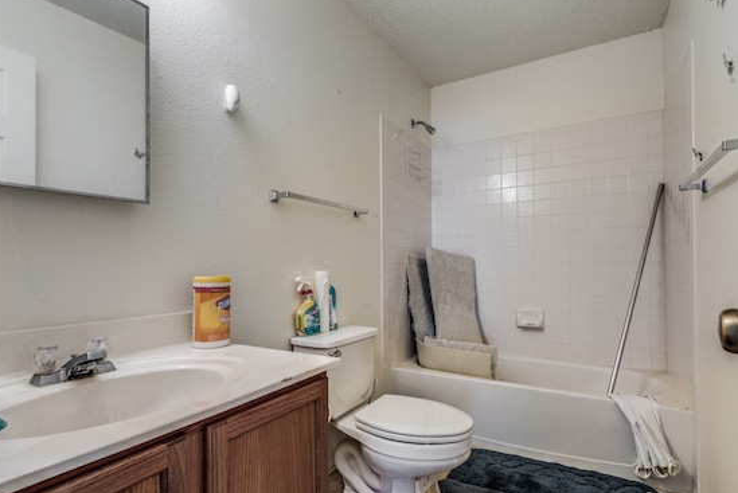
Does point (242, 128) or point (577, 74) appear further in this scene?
point (577, 74)

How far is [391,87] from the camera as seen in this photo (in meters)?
2.37

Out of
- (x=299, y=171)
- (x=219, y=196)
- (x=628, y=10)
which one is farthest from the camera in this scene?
(x=628, y=10)

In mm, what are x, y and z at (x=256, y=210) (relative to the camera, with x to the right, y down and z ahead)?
(-413, -132, 1428)

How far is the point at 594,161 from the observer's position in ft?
7.65

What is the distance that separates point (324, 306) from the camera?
5.41 ft

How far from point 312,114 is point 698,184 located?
1.51 meters

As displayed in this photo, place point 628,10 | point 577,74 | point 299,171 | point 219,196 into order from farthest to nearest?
point 577,74 > point 628,10 > point 299,171 > point 219,196

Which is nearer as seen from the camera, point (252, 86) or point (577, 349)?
point (252, 86)

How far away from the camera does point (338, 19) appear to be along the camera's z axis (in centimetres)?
193

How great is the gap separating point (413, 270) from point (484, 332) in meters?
0.69

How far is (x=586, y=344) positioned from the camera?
2295 mm

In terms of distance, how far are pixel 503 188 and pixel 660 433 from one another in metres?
1.58

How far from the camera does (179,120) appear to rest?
1.19 m

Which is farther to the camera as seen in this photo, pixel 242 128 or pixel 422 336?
pixel 422 336

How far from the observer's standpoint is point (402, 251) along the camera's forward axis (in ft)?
7.85

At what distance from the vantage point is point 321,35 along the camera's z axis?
5.97 ft

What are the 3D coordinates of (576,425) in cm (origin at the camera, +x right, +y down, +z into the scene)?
(98, 85, 178)

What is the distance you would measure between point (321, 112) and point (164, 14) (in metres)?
0.74

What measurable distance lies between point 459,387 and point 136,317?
5.24 ft

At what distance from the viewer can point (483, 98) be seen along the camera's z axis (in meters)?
2.68

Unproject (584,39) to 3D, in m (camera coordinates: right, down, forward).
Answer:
(1.27, -1.22, 2.28)

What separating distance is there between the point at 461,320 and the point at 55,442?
7.00ft
